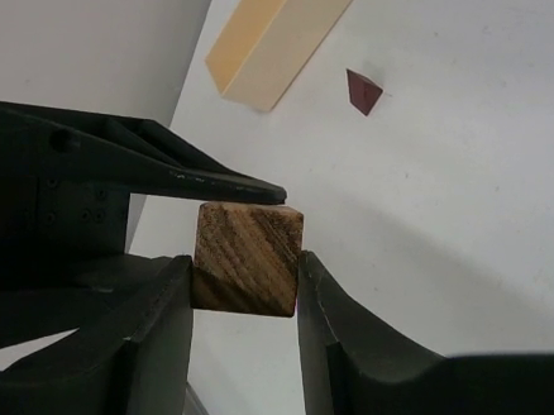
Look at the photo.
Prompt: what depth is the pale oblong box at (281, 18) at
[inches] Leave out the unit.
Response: 19.5

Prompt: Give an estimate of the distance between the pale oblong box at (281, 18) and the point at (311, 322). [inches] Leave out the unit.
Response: 17.5

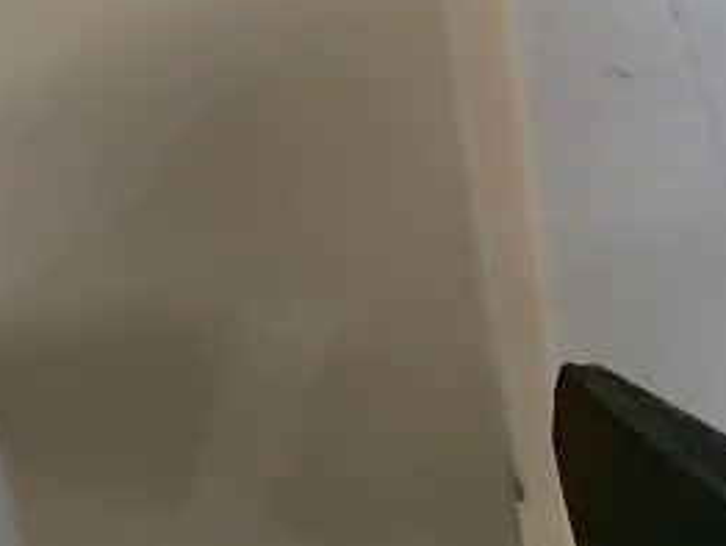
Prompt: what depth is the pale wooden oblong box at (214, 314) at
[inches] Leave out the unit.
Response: 5.4

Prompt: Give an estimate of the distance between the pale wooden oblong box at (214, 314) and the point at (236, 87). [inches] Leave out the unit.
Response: 1.1

